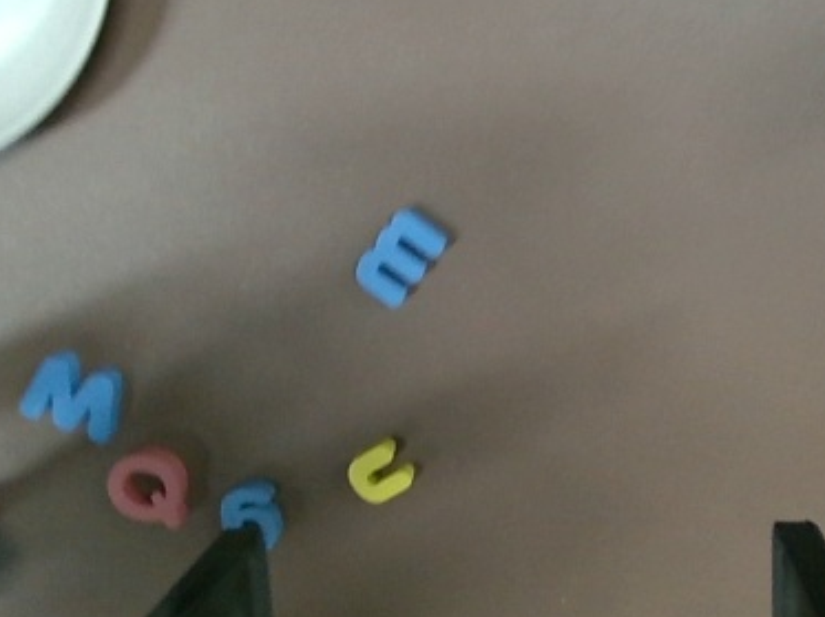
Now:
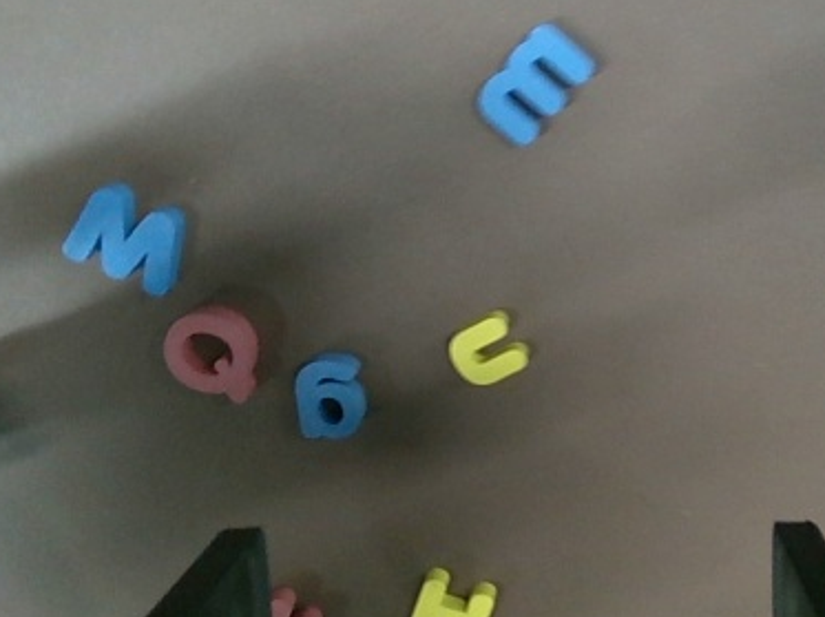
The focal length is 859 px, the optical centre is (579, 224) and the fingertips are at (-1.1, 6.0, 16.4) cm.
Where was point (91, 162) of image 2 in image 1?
[42, 337]
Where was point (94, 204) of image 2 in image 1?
[44, 371]
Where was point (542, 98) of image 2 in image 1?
[407, 268]
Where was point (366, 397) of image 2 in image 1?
[282, 517]
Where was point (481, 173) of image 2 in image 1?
[363, 330]
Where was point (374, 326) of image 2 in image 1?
[284, 457]
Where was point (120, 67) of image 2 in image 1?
[64, 259]
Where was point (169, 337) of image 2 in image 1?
[111, 476]
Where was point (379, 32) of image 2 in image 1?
[271, 223]
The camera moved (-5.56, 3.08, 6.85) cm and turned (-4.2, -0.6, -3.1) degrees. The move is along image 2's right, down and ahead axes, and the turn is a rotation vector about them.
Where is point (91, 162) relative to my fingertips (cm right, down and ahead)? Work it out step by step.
Same point in image 1: (42, 337)
Lens distortion: small
Without the rotation = (42, 337) rotated by (4.2, 0.6, 3.1) degrees = (54, 244)
Parallax in y = 244 - 162 = 82 px
Pixels from centre = 244 - 224 = 20 px
Depth = (focal length * move down - pixels from centre * move ahead) / parallax = (859 * 3.08 - 20 * 6.85) / 82 = (2645.72 - 137) / 82 = 2508.72 / 82 = 30.6 cm
Right of the camera ~ -17.6 cm
Down from the camera ~ -2.2 cm
Offset = (right, down, depth) - fingertips = (-17.6, -2.2, 30.6) - (-1.1, 6.0, 16.4) = (-16.5, -8.2, 14.2) cm
If I closed now, would that point be between the fingertips? no
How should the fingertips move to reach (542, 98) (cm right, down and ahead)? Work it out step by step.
Same point in image 1: (407, 268)
Lens distortion: small
Without the rotation = (407, 268) rotated by (4.2, 0.6, 3.1) degrees = (416, 196)
Parallax in x = 416 - 542 = -126 px
Pixels from centre = 416 - 579 = -163 px
Depth = (focal length * move right - pixels from centre * move ahead) / parallax = (859 * (-5.56) - (-163) * 6.85) / (-126) = (-4776.04 - (-1116.55)) / (-126) = -3659.49 / (-126) = 29.0 cm
Right of the camera = (x - centre x) * depth / focal length = (542 - 579) * 29.0 / 859 = -1.2 cm
Down from the camera = (y - centre y) * depth / focal length = (98 - 224) * 29.0 / 859 = -4.3 cm
Offset = (right, down, depth) - fingertips = (-1.2, -4.3, 29.0) - (-1.1, 6.0, 16.4) = (-0.1, -10.3, 12.6) cm
If I closed now, would that point be between the fingertips? no
